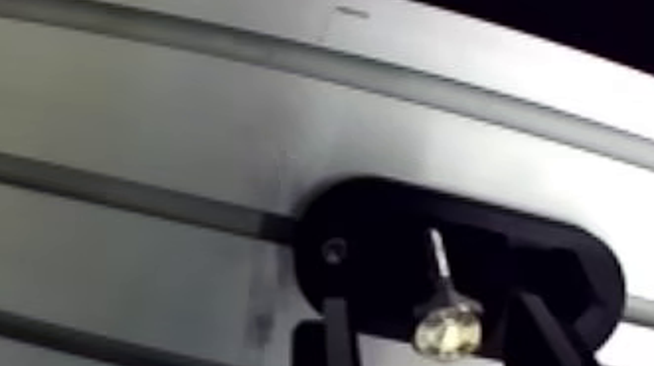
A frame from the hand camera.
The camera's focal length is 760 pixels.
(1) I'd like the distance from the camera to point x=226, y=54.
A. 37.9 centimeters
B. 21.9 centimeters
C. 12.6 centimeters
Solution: B
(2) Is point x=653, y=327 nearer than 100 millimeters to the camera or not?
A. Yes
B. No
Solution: B
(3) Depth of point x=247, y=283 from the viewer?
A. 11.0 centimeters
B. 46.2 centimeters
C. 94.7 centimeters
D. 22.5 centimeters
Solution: D
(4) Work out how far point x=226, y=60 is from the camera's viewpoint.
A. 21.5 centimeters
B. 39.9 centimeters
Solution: A
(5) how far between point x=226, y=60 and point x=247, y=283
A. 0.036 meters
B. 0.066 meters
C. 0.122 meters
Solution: B
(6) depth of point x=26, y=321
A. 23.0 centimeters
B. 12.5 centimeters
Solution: A
